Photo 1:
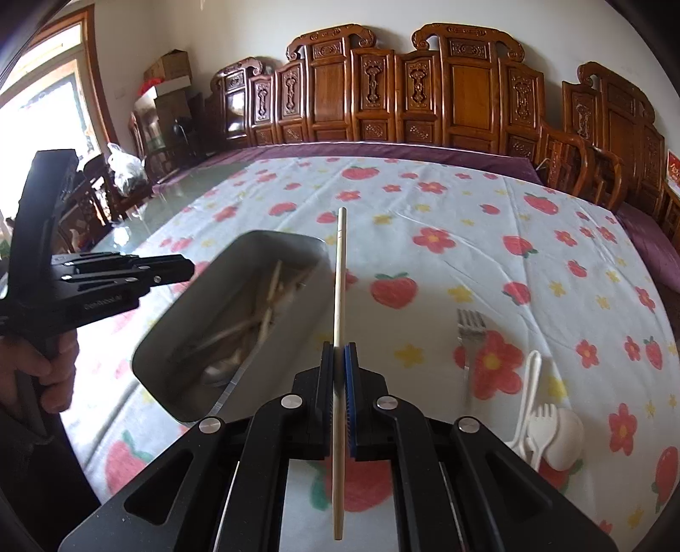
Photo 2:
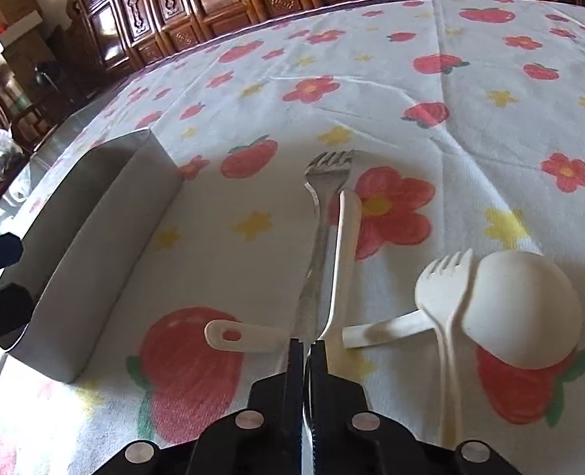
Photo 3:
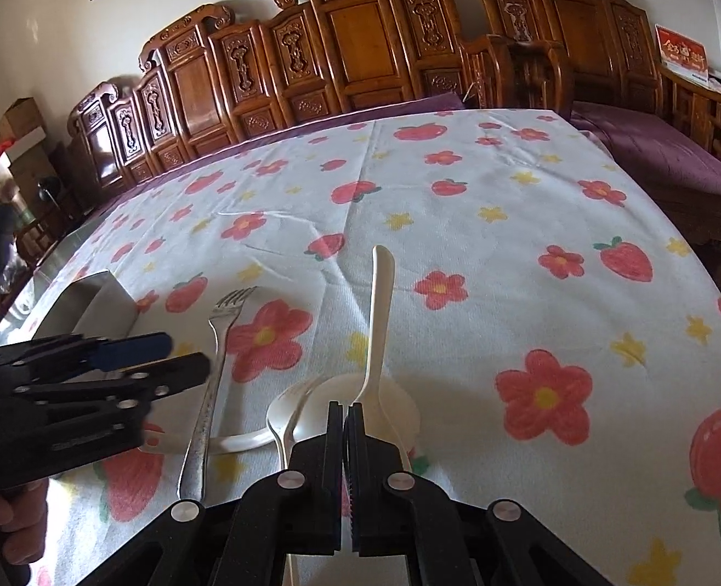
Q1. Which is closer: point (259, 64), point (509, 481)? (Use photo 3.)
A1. Point (509, 481)

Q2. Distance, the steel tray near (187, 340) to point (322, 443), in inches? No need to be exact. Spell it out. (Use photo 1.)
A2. Nine inches

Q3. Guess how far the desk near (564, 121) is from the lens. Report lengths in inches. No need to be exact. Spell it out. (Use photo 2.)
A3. Seven inches

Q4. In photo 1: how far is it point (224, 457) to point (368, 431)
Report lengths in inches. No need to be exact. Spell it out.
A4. Two inches

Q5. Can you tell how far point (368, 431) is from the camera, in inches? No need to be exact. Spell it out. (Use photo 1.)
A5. Three inches

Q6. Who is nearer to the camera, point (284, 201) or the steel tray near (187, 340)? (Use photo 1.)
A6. The steel tray near (187, 340)

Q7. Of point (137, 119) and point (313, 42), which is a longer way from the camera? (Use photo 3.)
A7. Point (137, 119)

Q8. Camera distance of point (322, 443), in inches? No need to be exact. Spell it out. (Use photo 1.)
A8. Three inches

